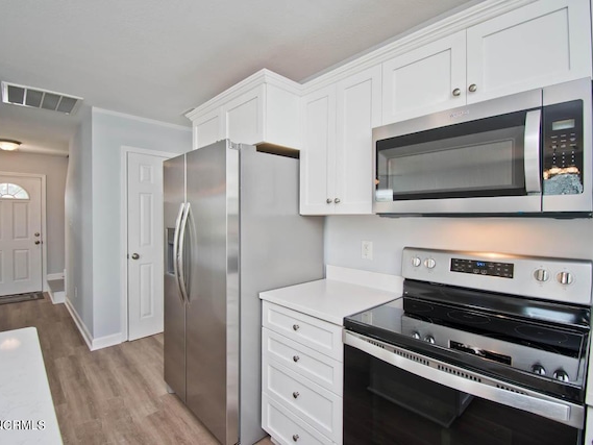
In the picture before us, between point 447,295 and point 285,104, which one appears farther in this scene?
point 285,104

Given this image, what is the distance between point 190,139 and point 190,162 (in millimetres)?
2023

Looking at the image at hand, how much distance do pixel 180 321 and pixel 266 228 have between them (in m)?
0.93

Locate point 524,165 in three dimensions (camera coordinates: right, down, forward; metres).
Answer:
(0.81, -0.20, 1.16)

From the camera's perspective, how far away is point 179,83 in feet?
8.13

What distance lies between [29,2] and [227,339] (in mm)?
1993

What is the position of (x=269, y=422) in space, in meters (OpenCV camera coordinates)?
(-0.16, 1.16, 1.82)

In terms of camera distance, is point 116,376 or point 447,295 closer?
point 447,295

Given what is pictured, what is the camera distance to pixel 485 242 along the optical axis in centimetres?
157

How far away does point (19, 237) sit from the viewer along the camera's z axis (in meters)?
5.21

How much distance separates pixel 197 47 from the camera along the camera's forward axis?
6.33ft

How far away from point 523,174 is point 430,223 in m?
0.62

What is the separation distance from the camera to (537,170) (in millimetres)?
1133

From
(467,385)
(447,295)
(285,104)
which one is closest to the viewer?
(467,385)

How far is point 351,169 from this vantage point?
1.78 m

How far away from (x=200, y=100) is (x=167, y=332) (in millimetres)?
2022

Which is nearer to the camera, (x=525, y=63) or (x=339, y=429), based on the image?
(x=525, y=63)

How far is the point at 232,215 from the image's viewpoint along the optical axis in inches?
68.2

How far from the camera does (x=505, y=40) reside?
125 cm

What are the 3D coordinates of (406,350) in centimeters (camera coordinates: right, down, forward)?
(41, 48, 119)

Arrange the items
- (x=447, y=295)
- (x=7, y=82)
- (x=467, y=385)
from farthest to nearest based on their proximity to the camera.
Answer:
(x=7, y=82), (x=447, y=295), (x=467, y=385)

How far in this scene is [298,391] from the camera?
1.64 metres

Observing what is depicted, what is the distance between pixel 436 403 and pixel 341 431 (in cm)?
52
